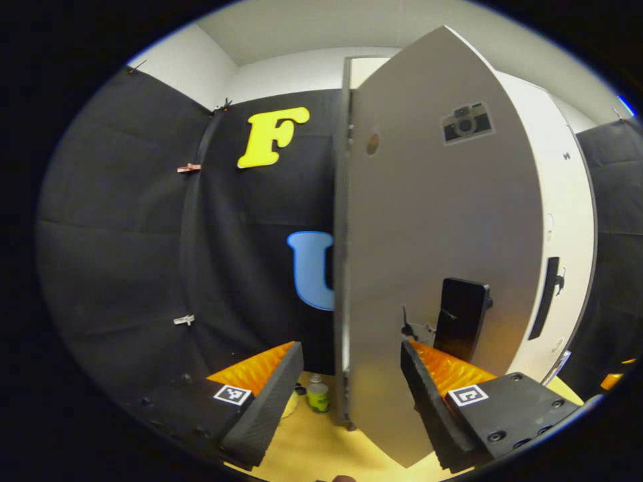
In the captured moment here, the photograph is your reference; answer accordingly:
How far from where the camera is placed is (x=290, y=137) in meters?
0.736

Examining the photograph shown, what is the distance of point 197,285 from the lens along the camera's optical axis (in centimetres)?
78.7

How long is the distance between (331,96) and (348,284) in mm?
858

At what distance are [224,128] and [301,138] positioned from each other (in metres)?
0.427

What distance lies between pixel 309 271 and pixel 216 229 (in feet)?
1.405

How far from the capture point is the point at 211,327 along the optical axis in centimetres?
78.4

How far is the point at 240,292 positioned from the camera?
0.770 m

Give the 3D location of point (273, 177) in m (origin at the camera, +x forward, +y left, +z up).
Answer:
(0.746, 0.182, 0.262)

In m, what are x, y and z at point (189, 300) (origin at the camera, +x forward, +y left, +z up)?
(0.759, 0.578, -0.283)

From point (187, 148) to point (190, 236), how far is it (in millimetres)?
444

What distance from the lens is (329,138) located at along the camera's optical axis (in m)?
0.708

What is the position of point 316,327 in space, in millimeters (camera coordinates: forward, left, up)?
(697, 26, -345)

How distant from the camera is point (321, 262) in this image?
2.271ft

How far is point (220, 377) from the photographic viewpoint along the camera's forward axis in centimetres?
8.3

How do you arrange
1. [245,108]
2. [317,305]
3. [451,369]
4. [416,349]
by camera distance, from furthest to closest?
[245,108]
[317,305]
[416,349]
[451,369]

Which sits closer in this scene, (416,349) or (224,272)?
(416,349)

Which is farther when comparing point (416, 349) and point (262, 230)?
point (262, 230)

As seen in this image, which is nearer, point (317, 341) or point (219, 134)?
point (317, 341)

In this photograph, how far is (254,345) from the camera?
0.766 m

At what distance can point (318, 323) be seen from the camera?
695 millimetres

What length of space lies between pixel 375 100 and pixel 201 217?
0.803m

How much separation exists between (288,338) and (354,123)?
2.587ft

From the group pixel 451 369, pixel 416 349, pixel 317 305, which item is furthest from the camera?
pixel 317 305
